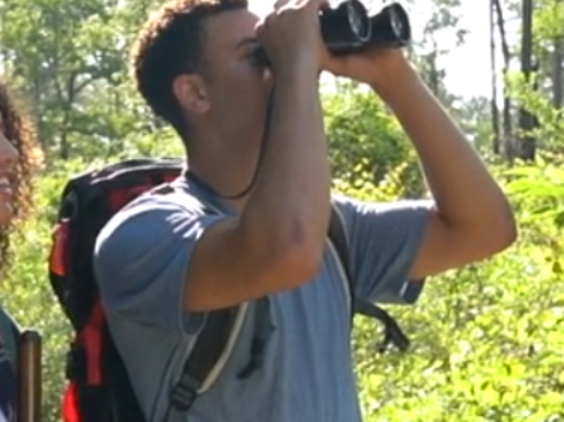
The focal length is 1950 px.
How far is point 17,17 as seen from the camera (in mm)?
44338

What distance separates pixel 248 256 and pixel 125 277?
0.64 ft

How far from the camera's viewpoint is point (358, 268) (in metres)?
2.73

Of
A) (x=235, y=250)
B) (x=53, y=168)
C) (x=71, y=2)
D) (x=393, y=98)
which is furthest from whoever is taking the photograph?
(x=71, y=2)

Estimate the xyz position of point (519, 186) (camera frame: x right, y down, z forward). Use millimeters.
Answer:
(584, -59, 4812)

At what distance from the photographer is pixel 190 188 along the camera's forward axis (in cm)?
255

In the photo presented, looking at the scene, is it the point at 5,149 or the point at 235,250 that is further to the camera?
the point at 5,149

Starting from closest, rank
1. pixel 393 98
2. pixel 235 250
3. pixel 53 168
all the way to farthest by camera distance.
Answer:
1. pixel 235 250
2. pixel 393 98
3. pixel 53 168

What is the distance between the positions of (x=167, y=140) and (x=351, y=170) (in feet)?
6.75

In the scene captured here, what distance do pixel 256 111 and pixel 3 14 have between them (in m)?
43.5

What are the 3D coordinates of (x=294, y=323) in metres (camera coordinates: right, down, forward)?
(0.01, 0.14, 2.42)

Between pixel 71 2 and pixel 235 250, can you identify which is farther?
pixel 71 2

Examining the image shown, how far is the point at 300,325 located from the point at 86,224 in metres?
0.37

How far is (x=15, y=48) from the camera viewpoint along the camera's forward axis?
44.4 metres

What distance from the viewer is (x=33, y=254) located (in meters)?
16.0

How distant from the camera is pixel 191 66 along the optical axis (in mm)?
2582

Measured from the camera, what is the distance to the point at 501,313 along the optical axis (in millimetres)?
7173

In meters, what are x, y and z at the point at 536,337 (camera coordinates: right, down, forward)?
(0.75, 0.37, 5.75)

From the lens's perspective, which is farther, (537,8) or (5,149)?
(537,8)

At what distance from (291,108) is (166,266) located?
243mm

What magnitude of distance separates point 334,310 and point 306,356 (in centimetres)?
11

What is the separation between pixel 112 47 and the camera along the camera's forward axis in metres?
42.3

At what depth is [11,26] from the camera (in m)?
44.4
